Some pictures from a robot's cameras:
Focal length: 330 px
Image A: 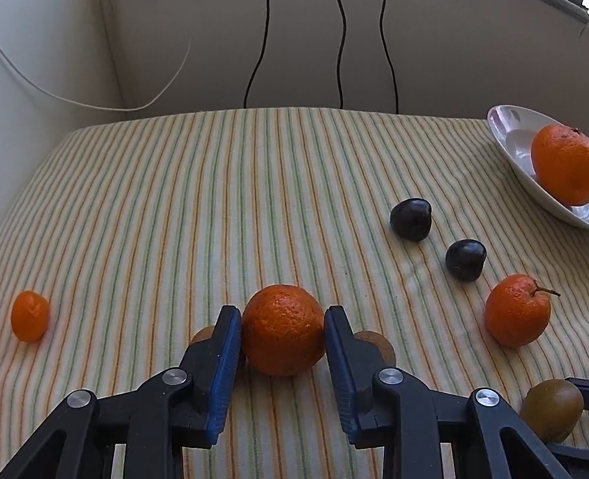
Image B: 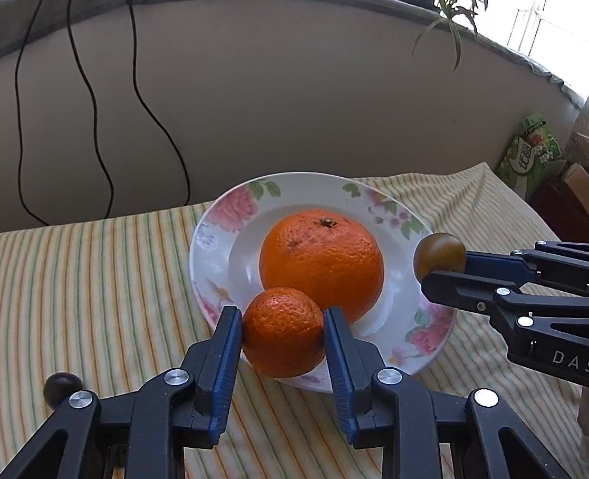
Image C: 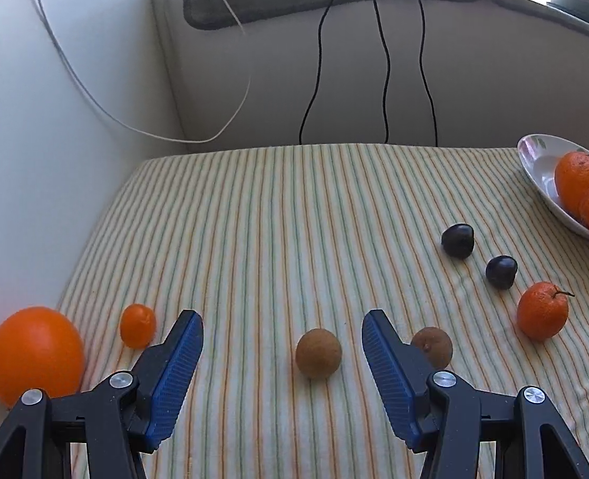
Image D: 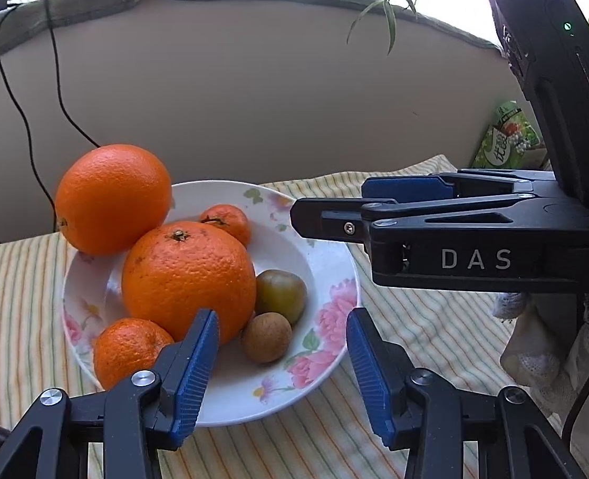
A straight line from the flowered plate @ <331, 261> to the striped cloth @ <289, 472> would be 128 millimeters long.
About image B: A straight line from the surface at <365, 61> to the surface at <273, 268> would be 360 millimeters long.
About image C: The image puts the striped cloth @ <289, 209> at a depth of 260 millimeters.
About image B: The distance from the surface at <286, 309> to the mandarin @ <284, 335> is 10 millimeters.
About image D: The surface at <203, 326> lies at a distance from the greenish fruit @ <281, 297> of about 79 millimeters.
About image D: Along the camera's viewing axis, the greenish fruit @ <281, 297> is 177 millimeters out.
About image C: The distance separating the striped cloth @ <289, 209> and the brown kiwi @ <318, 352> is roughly 132 millimeters.
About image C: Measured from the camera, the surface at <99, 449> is 48 millimeters away.
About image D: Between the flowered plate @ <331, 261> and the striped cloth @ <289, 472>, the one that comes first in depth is the striped cloth.
